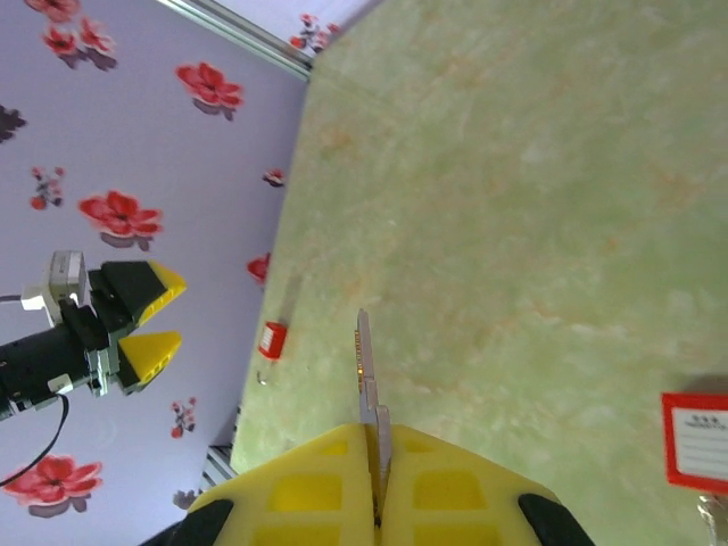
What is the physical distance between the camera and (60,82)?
0.650 meters

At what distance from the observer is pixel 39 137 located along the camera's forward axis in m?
0.633

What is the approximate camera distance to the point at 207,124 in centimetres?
77.2

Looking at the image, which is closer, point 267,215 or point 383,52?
point 383,52

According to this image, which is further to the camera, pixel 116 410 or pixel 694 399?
pixel 116 410

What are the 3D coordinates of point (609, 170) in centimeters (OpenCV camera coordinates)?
(16.6, -7.1, 30.2)

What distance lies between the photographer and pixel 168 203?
2.408 feet

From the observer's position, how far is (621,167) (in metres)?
0.296

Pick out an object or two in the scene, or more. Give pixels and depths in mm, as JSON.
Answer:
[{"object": "red lock", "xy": [694, 437], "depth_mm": 214}, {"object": "key", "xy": [366, 377], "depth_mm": 98}]

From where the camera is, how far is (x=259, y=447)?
24.25 inches

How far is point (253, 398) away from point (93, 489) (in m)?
0.279

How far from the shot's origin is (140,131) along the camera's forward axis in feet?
2.331

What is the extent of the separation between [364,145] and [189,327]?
43.1 centimetres

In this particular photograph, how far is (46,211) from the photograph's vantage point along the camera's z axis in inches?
25.05

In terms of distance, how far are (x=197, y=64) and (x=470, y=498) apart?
858 millimetres

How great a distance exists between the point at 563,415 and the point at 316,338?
13.07 inches

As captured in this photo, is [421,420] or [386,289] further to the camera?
[386,289]

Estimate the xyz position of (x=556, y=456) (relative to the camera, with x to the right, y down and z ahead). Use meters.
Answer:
(0.123, 0.119, 0.286)
